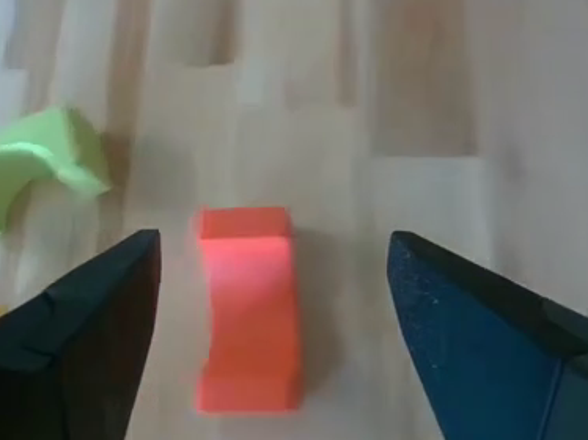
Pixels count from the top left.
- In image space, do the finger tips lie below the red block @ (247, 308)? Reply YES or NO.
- NO
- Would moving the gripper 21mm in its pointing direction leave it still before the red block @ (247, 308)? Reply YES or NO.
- YES
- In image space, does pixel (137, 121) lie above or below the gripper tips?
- above
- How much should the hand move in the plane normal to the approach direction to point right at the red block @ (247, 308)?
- 7mm to the left / 44mm down
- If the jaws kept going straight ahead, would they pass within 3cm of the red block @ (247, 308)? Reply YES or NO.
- NO
